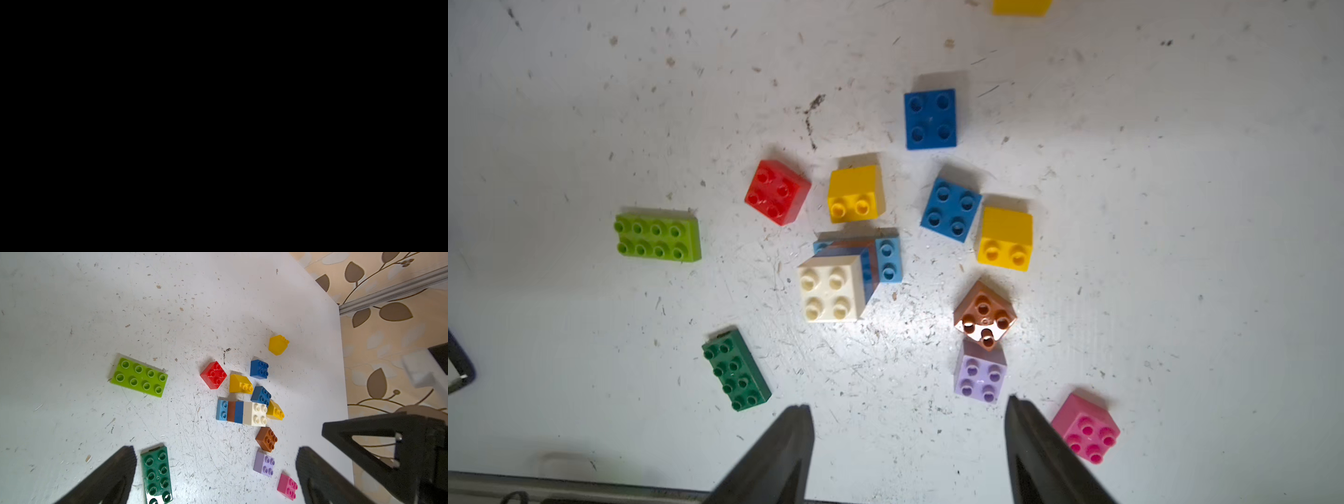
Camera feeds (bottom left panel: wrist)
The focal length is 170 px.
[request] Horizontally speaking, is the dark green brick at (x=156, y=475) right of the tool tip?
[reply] No.
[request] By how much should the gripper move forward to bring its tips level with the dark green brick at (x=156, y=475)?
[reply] 0.064m.
